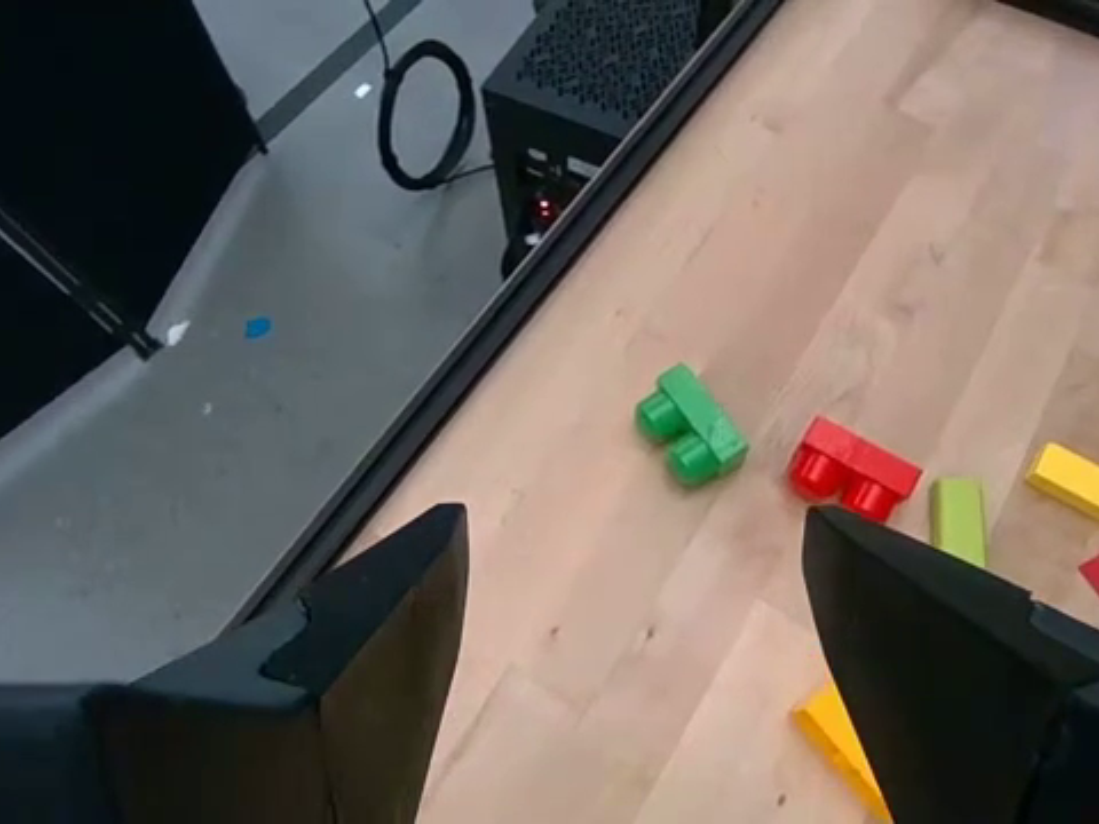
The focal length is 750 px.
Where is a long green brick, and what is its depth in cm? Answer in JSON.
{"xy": [683, 415], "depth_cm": 42.0}
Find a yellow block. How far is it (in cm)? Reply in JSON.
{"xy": [1088, 488], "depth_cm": 41.3}
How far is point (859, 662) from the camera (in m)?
0.091
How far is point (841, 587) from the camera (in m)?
0.095
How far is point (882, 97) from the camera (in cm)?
55.4
